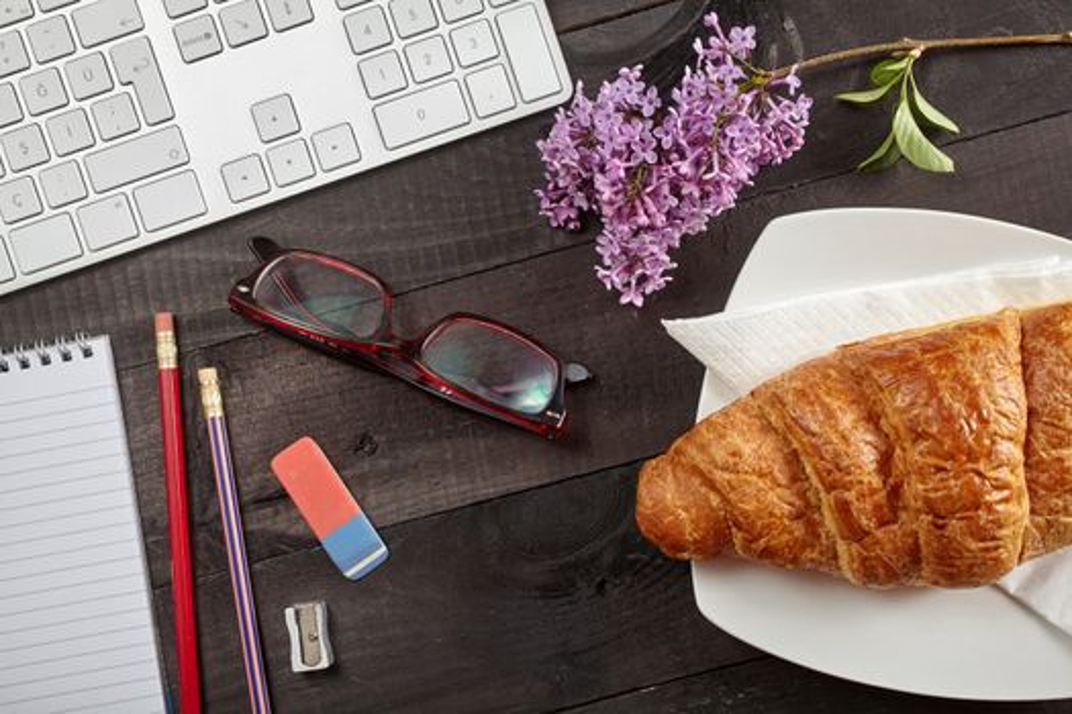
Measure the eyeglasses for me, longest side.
approximately 13.4 centimeters
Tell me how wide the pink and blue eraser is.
approximately 2.0 centimeters
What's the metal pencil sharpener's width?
approximately 1.4 centimeters
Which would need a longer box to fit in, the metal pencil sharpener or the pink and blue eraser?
the pink and blue eraser
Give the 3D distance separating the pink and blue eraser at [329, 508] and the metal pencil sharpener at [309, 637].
approximately 5.1 centimeters
